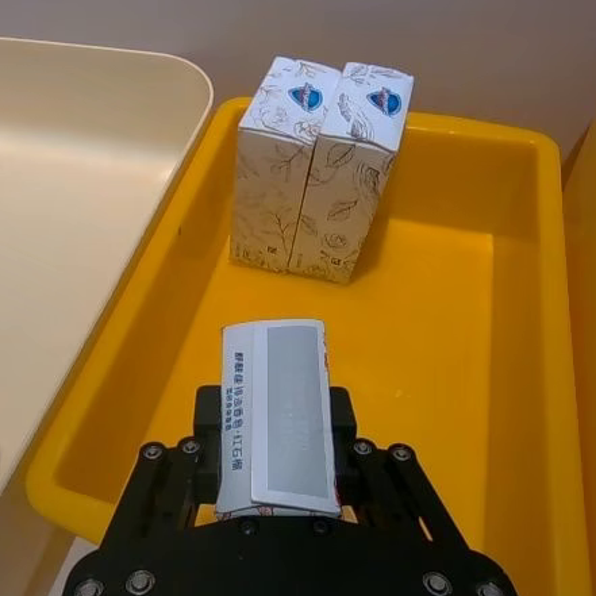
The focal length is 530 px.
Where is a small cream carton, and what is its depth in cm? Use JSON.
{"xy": [362, 127], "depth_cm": 23.0}
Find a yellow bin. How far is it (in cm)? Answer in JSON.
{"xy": [449, 343], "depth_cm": 28.2}
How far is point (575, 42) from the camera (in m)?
0.254
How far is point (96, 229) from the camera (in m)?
0.352
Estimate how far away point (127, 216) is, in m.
0.356
